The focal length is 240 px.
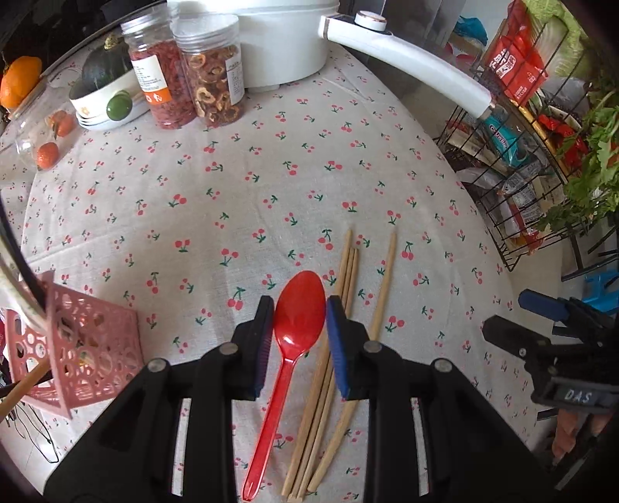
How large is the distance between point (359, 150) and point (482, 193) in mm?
288

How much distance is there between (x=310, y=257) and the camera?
0.189 meters

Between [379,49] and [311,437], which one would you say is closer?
[311,437]

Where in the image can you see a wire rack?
(522, 186)

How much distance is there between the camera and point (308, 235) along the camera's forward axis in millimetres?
195

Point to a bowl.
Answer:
[95, 104]

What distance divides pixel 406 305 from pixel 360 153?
0.156 m

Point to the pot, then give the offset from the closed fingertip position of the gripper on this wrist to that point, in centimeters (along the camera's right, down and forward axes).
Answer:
(279, 39), offset (-2.1, -25.0, 5.1)

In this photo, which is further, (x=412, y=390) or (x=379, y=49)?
(x=379, y=49)

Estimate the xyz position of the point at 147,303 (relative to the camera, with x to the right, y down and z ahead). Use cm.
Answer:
(-12.5, 5.0, 16.3)

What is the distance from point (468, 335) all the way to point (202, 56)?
1.145 ft

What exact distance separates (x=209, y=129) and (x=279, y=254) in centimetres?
16.3

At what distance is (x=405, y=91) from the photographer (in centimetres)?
75.2

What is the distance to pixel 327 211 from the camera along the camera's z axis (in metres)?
0.205

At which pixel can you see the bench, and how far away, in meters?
(232,186), 0.205 meters

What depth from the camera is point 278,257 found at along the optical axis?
187mm

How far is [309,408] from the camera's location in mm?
142

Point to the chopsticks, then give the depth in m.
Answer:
(348, 279), 0.183 m

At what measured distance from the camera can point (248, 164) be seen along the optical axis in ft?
0.703

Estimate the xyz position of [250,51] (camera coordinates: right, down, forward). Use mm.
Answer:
(-51, -201, 185)

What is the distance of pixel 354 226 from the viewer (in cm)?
20.2

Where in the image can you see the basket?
(97, 348)

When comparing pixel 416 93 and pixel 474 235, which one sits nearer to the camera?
pixel 474 235
